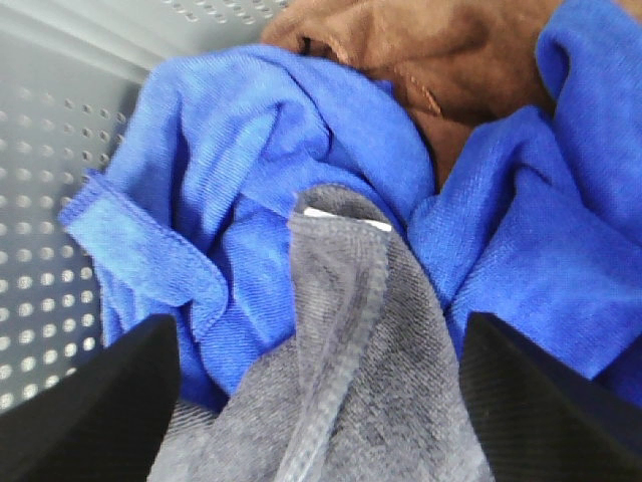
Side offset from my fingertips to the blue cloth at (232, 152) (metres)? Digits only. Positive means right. -0.034
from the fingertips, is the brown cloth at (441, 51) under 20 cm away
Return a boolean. True
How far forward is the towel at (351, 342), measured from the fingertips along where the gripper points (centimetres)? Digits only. 1.0
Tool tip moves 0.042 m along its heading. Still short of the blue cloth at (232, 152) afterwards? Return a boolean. True
